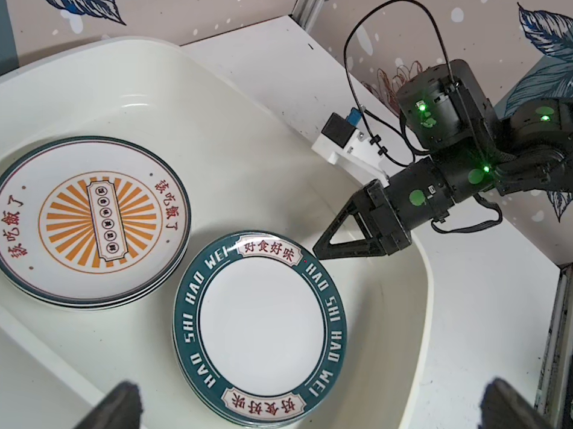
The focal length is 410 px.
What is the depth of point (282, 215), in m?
0.532
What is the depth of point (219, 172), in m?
0.533
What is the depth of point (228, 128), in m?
0.528
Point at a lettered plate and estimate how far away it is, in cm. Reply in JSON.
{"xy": [261, 328], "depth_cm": 42.6}
